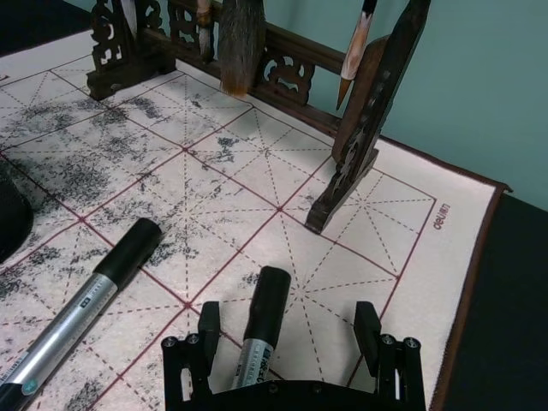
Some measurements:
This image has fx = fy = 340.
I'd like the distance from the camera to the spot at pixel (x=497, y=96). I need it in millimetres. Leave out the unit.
278

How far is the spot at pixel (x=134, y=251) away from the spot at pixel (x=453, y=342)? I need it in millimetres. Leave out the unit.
200

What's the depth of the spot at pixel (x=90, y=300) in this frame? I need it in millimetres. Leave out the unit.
182

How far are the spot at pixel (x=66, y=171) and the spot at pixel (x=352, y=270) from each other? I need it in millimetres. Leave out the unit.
226

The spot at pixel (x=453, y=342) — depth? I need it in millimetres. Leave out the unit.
201

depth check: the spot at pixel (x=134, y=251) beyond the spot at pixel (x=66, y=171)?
nope

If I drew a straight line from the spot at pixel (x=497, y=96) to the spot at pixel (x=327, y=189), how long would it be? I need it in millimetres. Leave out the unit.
175

